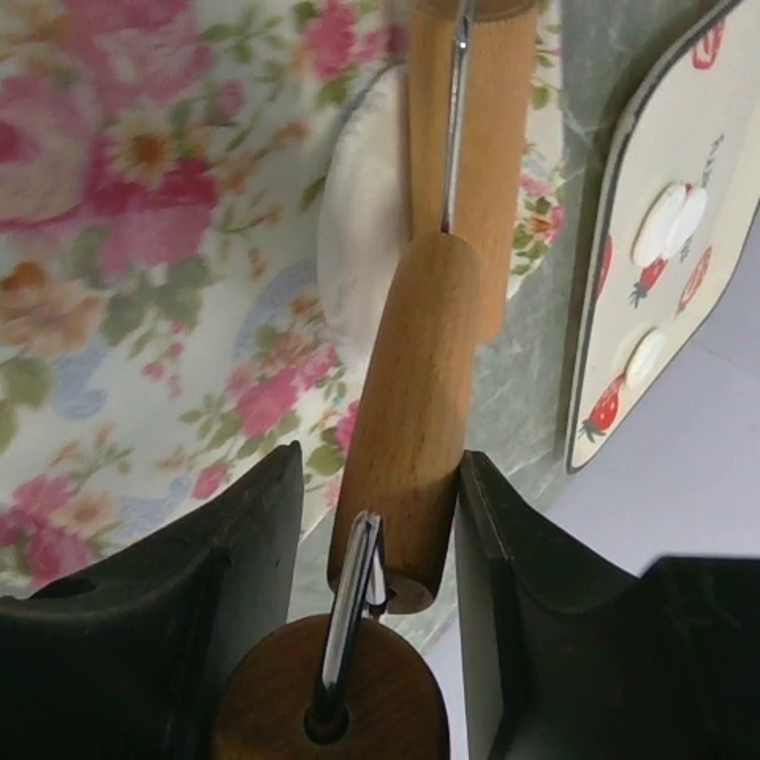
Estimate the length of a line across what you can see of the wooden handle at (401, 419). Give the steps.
Actual size ~ 2.1 cm
Edges: (358, 412), (464, 431)
Size in pixels = sqrt((464 - 358)**2 + (431 - 412)**2) = 108 px
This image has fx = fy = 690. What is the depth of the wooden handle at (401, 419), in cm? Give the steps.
Depth = focal length * actual size / size in pixels = 690 * 2.1 / 108 = 13.4 cm
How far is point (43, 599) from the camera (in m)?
0.069
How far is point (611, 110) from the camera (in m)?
0.306
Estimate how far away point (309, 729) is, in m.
0.085
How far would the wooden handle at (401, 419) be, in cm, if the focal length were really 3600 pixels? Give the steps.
Depth = focal length * actual size / size in pixels = 3600 * 2.1 / 108 = 70.0 cm
